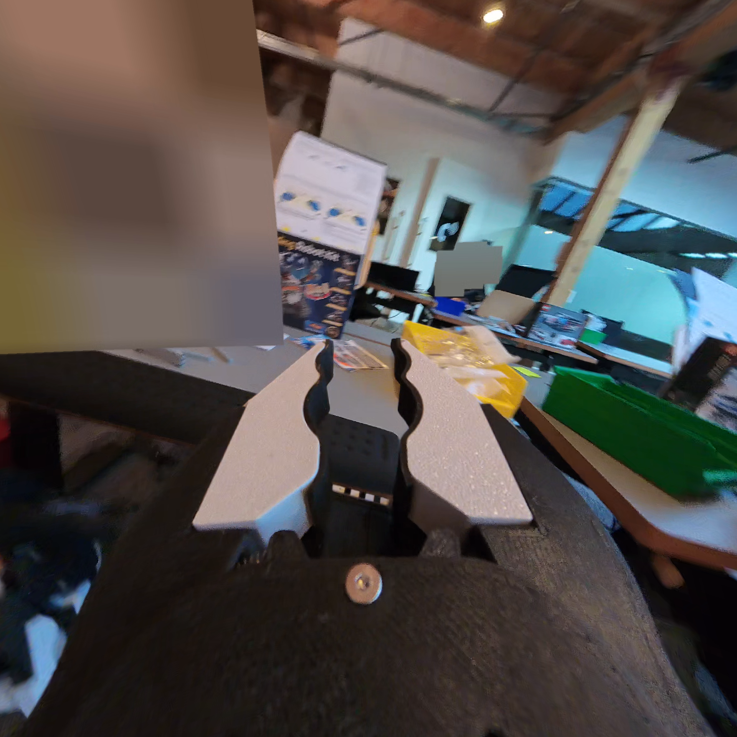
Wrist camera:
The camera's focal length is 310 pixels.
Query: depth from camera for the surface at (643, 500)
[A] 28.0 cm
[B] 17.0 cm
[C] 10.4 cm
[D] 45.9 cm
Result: [D] 45.9 cm
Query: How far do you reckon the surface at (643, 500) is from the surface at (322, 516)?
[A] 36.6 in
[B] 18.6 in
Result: [B] 18.6 in
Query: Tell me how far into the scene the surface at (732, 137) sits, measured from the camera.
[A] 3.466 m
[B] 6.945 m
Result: [A] 3.466 m
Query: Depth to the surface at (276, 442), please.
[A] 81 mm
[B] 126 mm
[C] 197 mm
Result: [A] 81 mm
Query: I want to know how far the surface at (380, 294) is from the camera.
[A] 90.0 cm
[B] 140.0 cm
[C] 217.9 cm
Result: [C] 217.9 cm
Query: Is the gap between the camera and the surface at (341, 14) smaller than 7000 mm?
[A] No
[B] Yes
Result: [B] Yes
